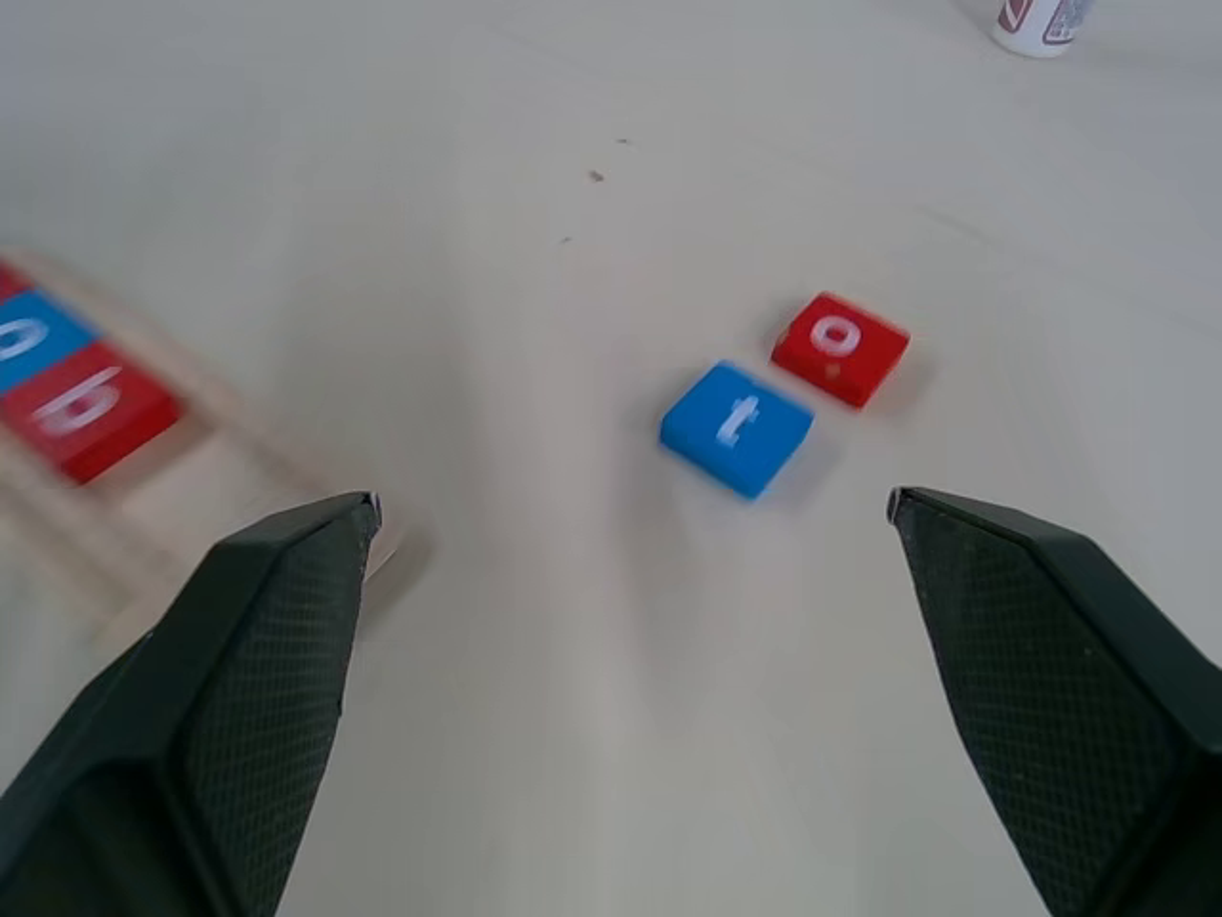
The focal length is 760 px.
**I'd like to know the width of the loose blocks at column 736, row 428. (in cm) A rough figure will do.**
3 cm

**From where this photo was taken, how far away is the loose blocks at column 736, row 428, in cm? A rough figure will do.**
21 cm

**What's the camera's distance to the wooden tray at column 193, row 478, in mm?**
207 mm

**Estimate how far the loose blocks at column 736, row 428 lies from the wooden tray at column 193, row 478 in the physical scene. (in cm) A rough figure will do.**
15 cm

